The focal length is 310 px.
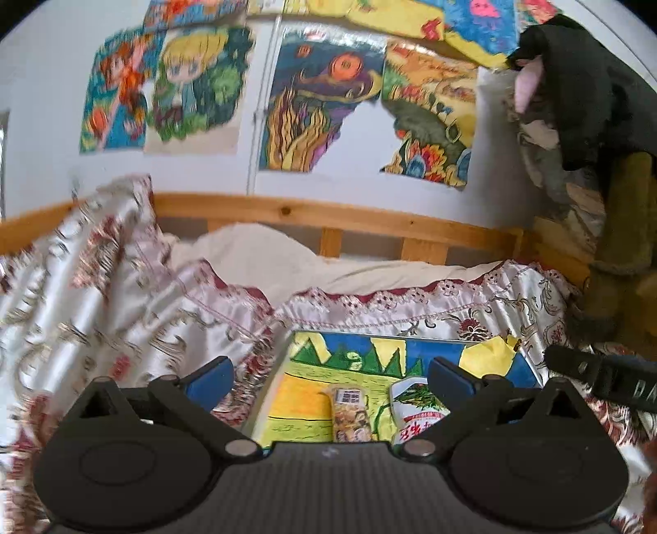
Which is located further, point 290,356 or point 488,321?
point 488,321

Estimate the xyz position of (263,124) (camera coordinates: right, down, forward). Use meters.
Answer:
(-0.158, -0.375, 0.627)

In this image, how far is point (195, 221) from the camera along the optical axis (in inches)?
24.88

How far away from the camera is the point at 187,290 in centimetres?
46.2

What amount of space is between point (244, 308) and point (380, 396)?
258 mm

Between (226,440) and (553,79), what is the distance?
2.169 feet

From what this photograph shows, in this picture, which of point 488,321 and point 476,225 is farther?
point 476,225

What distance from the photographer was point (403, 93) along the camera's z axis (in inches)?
24.45

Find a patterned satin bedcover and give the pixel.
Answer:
(102, 312)

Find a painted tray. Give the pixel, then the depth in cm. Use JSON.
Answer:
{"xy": [411, 347], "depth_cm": 45.1}

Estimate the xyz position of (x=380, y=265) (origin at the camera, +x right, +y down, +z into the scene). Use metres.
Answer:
(0.106, -0.042, 0.645)

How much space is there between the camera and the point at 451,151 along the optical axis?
0.678 m

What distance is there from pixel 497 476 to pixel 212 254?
58.2cm

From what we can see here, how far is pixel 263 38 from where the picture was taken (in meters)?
0.543

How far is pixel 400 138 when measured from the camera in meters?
0.662

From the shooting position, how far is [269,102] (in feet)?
1.997

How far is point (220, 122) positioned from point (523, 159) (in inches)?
30.26

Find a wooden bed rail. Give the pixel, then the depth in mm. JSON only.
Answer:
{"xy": [329, 218], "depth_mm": 658}

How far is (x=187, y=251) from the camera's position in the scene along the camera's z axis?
1.801 ft

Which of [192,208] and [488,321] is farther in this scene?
[192,208]
